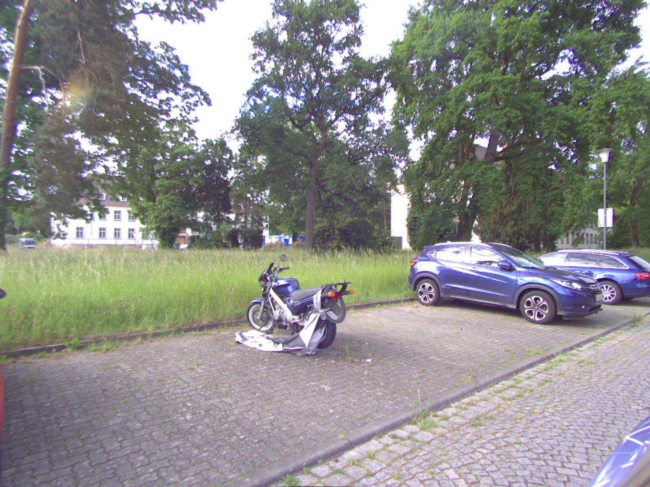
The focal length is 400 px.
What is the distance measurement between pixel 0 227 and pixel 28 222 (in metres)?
4.84

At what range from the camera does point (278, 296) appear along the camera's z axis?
6326 mm

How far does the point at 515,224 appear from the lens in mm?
45262

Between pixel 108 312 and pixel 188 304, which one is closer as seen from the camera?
pixel 108 312

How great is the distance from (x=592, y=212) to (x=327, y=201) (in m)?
39.9

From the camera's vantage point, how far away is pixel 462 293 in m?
9.59

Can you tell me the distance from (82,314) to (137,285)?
1.25 meters

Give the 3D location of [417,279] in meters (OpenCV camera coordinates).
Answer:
(2.37, 0.88, 10.47)

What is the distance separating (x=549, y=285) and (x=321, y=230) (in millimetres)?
29851

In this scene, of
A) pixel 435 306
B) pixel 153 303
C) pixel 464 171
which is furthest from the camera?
pixel 464 171

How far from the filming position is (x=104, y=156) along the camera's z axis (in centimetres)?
2530

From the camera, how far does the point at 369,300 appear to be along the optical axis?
10039mm

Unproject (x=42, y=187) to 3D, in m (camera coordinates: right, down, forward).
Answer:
(-12.56, -2.42, 17.60)

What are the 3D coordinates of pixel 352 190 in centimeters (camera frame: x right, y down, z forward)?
(223, -426, 3350)

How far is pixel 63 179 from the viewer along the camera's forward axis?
18200 millimetres

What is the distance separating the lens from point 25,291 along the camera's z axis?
21.4 ft

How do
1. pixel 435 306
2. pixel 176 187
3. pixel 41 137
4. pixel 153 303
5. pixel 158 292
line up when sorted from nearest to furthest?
1. pixel 153 303
2. pixel 158 292
3. pixel 435 306
4. pixel 41 137
5. pixel 176 187

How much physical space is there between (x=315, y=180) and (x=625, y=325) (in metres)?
21.0

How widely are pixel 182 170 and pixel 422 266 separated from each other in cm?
4377

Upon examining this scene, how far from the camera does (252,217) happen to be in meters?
48.2

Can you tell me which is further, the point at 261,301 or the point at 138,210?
the point at 138,210

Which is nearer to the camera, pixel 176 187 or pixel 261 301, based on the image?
pixel 261 301

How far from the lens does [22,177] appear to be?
21387 millimetres
